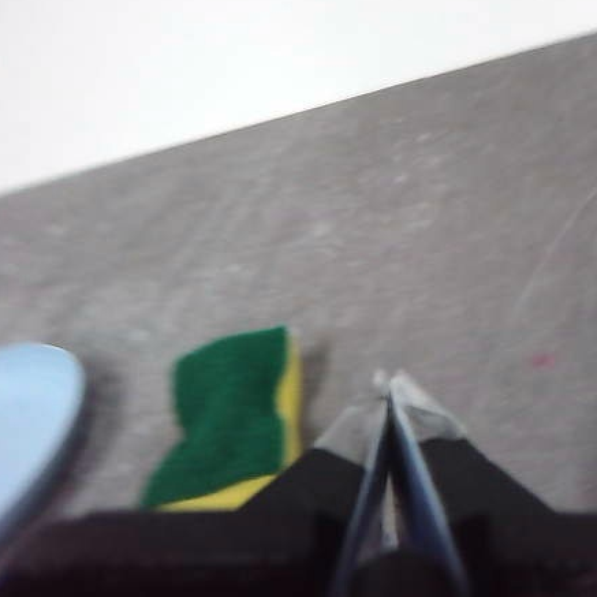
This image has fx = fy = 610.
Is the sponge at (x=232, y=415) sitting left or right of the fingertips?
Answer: Left.
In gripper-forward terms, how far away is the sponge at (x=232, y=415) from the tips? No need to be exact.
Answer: 5in.
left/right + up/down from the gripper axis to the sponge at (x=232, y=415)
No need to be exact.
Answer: Left: 3in, down: 4in.
